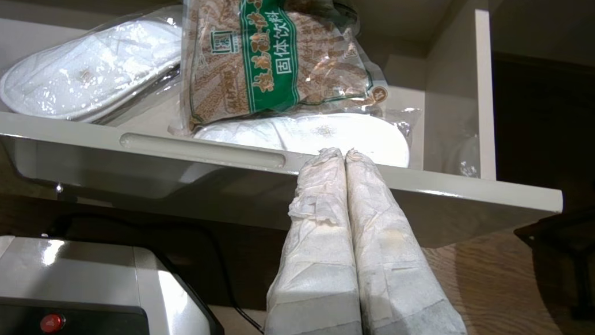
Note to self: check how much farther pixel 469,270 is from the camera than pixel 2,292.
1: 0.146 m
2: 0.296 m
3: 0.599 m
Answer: 2
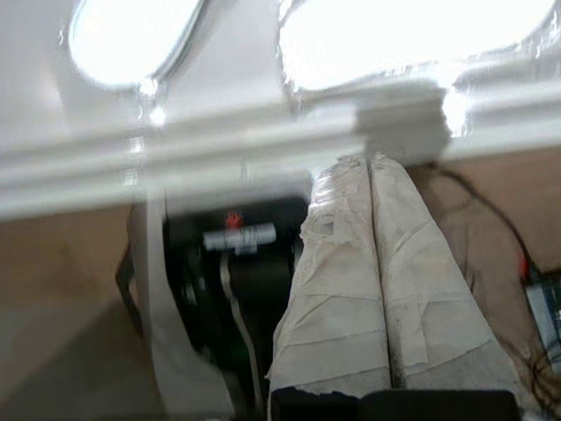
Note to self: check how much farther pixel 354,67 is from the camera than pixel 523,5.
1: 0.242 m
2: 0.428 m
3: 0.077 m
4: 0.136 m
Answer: 3
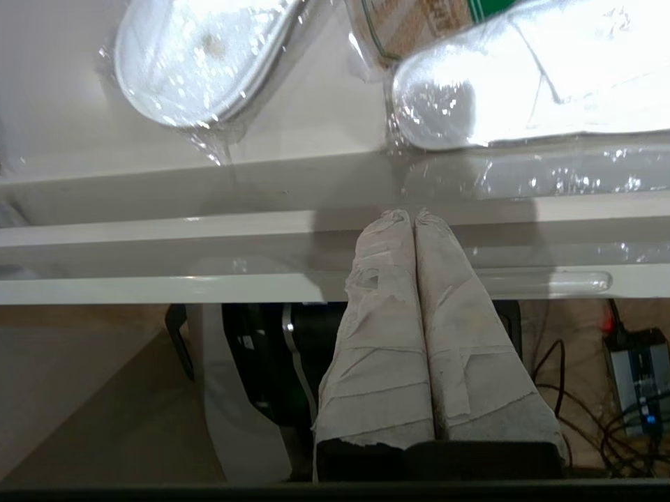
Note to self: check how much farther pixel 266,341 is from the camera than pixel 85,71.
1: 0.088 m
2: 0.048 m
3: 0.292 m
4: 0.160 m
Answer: 3
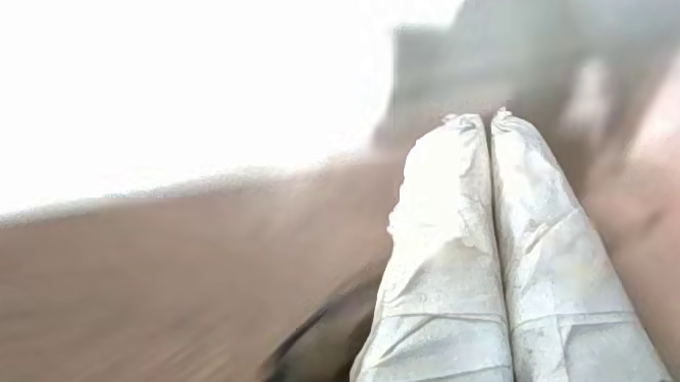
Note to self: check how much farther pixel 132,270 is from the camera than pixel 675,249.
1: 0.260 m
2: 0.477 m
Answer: 1
